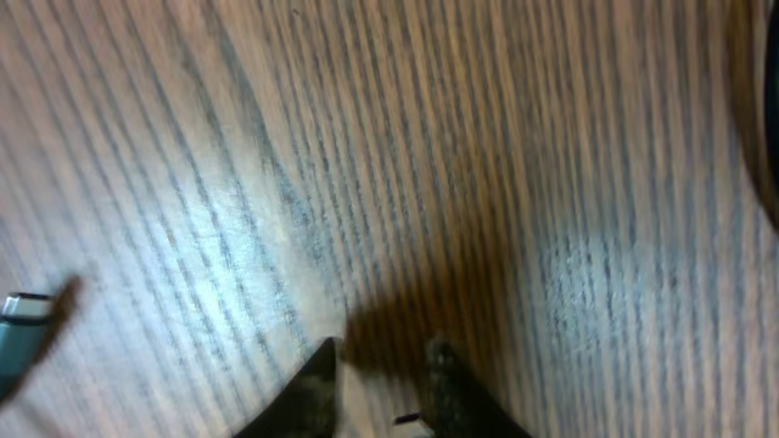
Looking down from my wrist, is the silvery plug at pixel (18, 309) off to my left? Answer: Yes.
